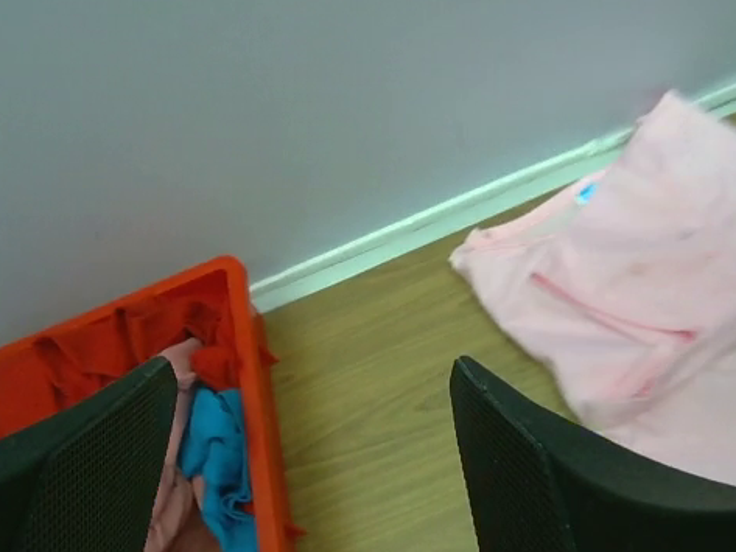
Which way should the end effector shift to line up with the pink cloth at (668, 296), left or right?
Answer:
Right
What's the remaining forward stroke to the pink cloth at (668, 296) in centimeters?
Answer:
19.6 centimetres
